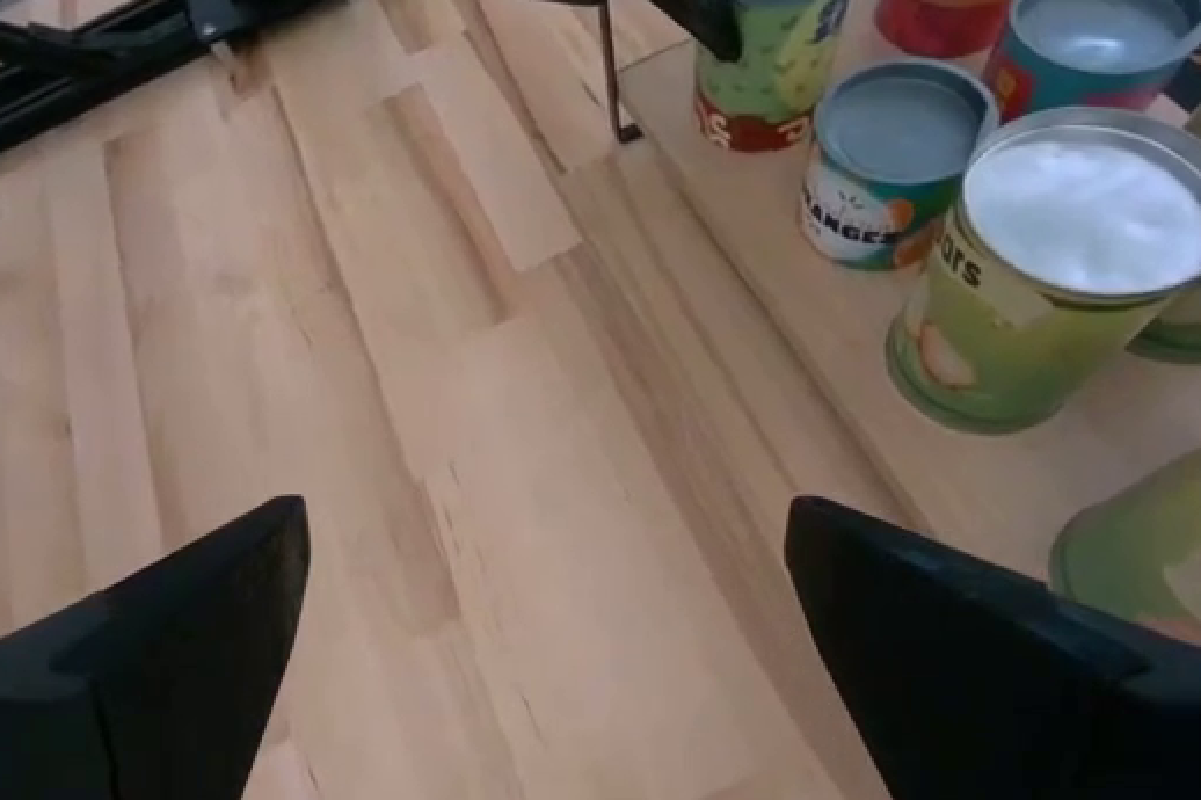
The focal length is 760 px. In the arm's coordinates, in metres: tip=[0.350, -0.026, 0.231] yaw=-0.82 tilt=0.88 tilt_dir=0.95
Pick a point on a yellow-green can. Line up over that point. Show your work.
Yellow-green can: at (1051, 265)
Spot straight below the gripper: (649, 707)
Error right in the picture ≈ 0.128 m
Error up in the picture ≈ 0.098 m
Picture right, in the arm's axes = (cos(yaw), sin(yaw)) = (cos(-0.82), sin(-0.82)) = (0.682, -0.731)
Picture up, in the arm's axes = (-sin(yaw), cos(yaw)) = (0.731, 0.682)
Move = error right * picture right + error up * picture up = 0.128 * (0.682, -0.731) + 0.098 * (0.731, 0.682) = (0.159, -0.027) m
Target = tip + move = (0.350, -0.026) + (0.159, -0.027) = (0.509, -0.053) m
Distance to move = sqrt(0.159^2 + (-0.027)^2) = 0.161 m
Lined up to begin with (within 0.02 m)? 0.161 >= 0.02, so no
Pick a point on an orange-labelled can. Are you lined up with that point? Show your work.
Orange-labelled can: at (891, 161)
Spot straight below the gripper: (649, 707)
Error right in the picture ≈ 0.115 m
Error up in the picture ≈ 0.184 m
Picture right, in the arm's axes = (cos(yaw), sin(yaw)) = (cos(-0.82), sin(-0.82)) = (0.682, -0.731)
Picture up, in the arm's axes = (-sin(yaw), cos(yaw)) = (0.731, 0.682)
Move = error right * picture right + error up * picture up = 0.115 * (0.682, -0.731) + 0.184 * (0.731, 0.682) = (0.213, 0.041) m
Target = tip + move = (0.350, -0.026) + (0.213, 0.041) = (0.563, 0.015) m
Distance to move = sqrt(0.213^2 + 0.041^2) = 0.217 m
Lined up (within 0.02 m)? 0.217 >= 0.02, so no
